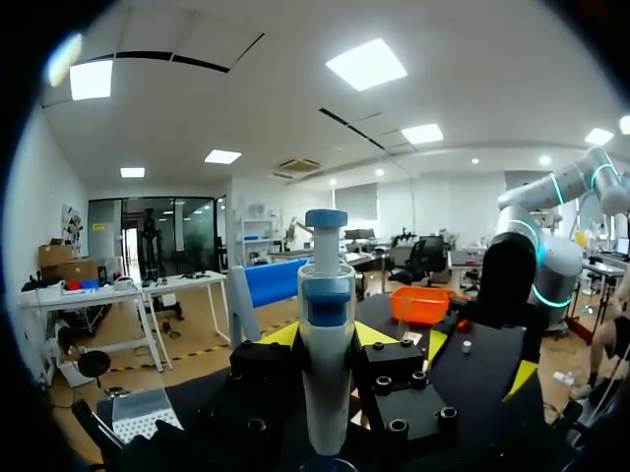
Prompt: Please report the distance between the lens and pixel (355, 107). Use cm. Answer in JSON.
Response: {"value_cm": 217.5}

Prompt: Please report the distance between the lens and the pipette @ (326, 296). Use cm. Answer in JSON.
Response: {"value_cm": 9.8}

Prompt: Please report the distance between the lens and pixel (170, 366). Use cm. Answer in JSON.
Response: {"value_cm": 121.3}

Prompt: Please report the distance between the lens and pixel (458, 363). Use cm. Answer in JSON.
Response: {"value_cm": 37.4}

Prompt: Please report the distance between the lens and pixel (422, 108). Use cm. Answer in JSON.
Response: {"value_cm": 204.6}

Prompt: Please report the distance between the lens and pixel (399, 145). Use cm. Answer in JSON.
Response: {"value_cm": 332.4}

